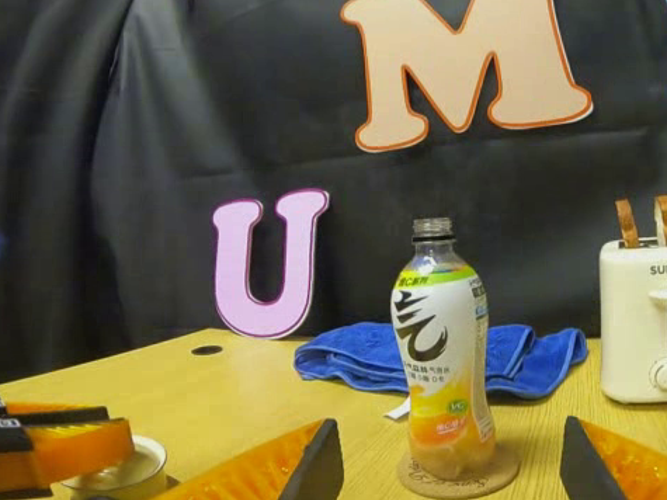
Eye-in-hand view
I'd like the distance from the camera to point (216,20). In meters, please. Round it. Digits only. 0.89
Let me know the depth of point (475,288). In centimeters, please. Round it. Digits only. 28
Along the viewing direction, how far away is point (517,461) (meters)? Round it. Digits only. 0.31
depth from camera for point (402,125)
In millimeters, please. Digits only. 700
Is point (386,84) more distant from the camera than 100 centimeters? No
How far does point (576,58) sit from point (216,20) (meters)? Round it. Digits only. 0.77
